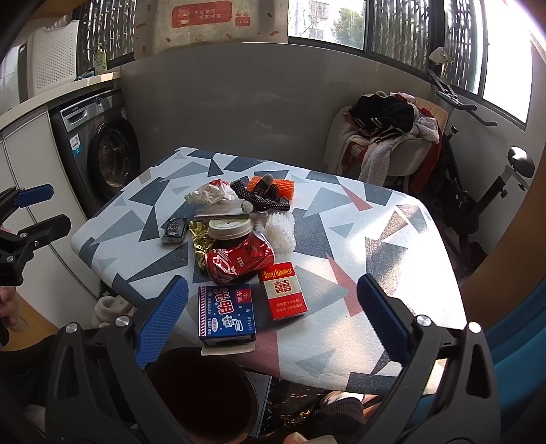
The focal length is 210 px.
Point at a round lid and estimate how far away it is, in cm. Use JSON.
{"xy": [231, 228], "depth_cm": 35.6}
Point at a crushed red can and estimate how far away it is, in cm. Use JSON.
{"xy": [239, 261], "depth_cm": 29.7}
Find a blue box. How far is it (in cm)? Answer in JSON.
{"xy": [226, 311], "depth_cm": 26.8}
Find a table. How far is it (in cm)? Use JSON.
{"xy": [392, 219], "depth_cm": 49.7}
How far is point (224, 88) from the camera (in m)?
1.057
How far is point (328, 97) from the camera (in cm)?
115.4
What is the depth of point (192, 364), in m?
0.398
